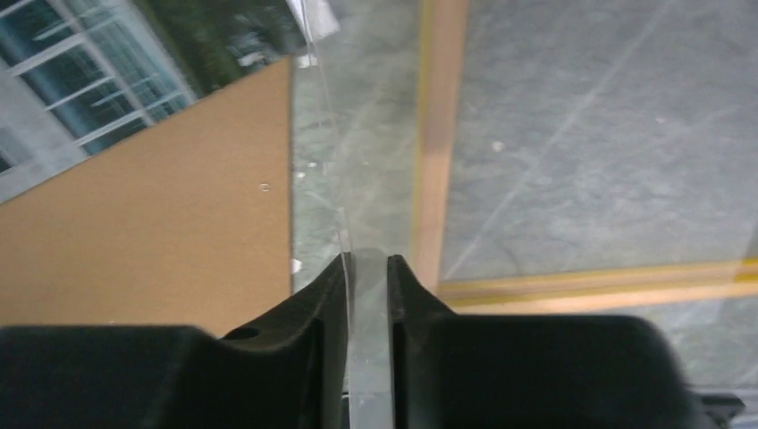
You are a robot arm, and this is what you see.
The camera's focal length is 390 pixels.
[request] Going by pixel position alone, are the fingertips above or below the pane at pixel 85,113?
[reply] below
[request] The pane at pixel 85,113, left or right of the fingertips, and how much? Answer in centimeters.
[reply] left by 13.6 cm
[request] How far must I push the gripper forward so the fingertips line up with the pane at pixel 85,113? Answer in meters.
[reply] 0.070 m
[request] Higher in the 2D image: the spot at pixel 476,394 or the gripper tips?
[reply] the gripper tips
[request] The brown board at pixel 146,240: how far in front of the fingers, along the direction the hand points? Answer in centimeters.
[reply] 4.7 cm
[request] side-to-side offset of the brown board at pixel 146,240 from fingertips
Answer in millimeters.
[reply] left by 132 mm
